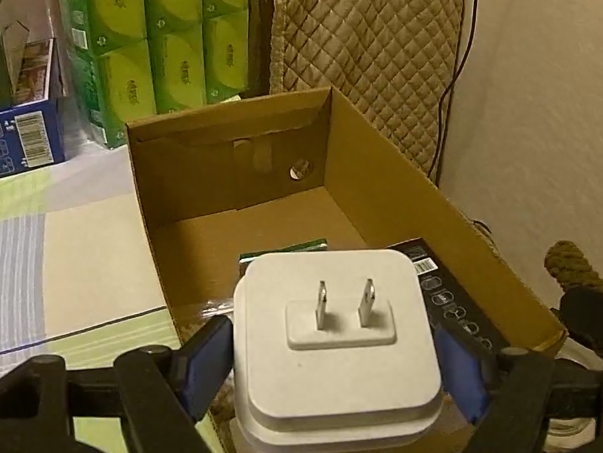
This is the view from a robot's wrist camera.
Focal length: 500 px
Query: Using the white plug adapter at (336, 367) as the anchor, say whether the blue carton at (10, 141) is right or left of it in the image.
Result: Left
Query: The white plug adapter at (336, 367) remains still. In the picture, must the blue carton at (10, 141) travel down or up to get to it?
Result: Down
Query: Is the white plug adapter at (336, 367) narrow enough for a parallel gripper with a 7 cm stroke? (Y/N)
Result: Y
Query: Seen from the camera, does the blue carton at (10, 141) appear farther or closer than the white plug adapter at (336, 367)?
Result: Farther
